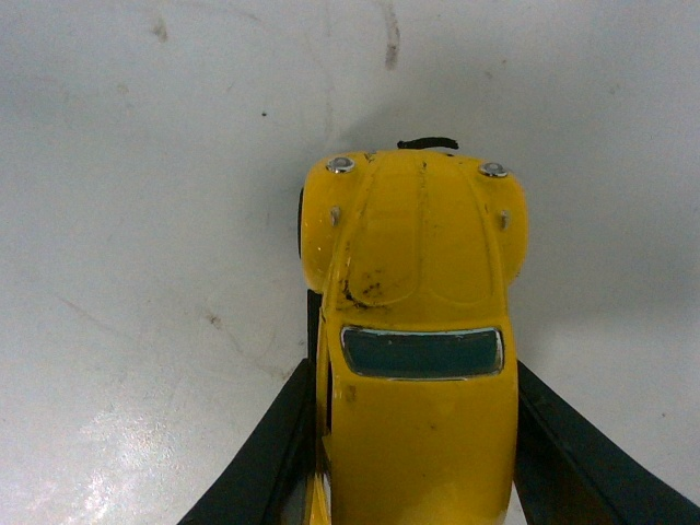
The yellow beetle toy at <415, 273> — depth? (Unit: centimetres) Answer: 8.0 centimeters.
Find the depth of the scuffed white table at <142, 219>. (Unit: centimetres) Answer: 10.7 centimeters.
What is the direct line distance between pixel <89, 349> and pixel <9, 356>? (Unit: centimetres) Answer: 2.0 centimeters.
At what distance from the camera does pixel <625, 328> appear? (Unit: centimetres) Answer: 12.3 centimeters.
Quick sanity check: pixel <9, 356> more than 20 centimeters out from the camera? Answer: No.
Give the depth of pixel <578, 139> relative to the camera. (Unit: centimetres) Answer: 11.3 centimeters.
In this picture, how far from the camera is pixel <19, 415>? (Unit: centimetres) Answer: 11.3 centimeters.
